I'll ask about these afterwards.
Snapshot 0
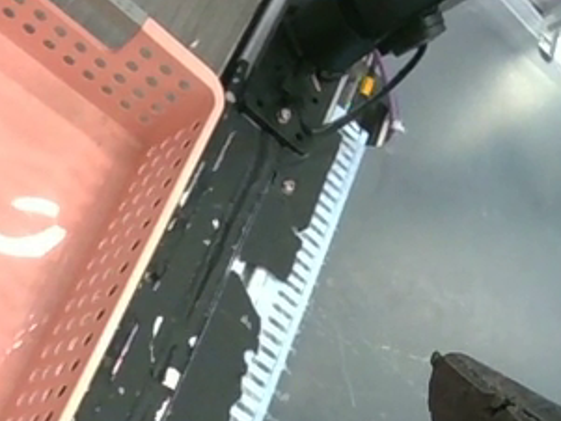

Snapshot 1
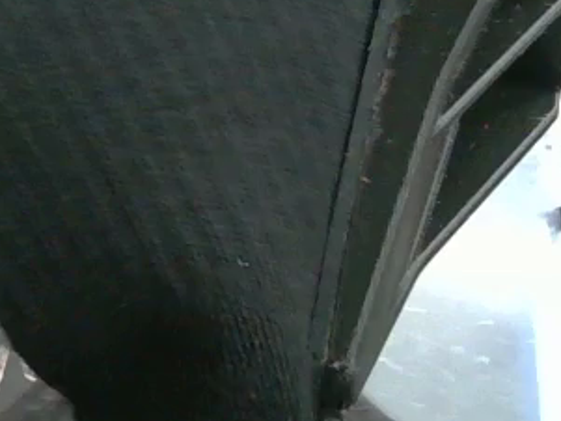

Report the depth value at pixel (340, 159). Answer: Around 100 millimeters.
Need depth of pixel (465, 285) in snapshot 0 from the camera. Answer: Estimated at 702 millimeters.
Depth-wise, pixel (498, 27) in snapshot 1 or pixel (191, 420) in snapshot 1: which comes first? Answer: Pixel (191, 420) in snapshot 1.
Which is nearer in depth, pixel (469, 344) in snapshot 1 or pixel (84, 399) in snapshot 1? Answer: Pretty sure it's pixel (84, 399) in snapshot 1.
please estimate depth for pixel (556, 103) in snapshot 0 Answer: The camera is 889 millimeters from pixel (556, 103) in snapshot 0.
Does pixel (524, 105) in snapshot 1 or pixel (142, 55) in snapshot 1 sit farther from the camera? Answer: The farther one is pixel (524, 105) in snapshot 1.
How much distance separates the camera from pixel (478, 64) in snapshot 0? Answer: That's 815 millimeters.
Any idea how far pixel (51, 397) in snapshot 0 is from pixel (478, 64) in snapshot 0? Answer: Around 582 millimeters, point to point.
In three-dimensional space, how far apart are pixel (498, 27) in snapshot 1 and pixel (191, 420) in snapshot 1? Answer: Estimated: 76 millimeters.
